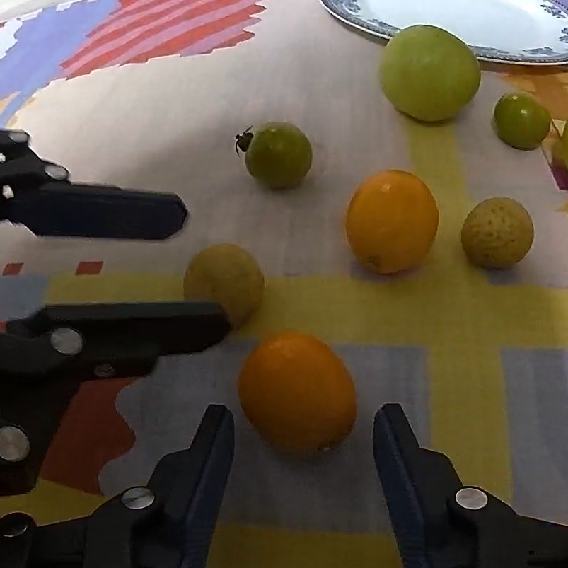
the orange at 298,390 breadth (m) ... 0.030
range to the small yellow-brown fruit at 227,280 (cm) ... 13.8
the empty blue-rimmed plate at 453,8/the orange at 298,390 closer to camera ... orange
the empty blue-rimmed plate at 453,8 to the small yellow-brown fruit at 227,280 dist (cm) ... 30.7
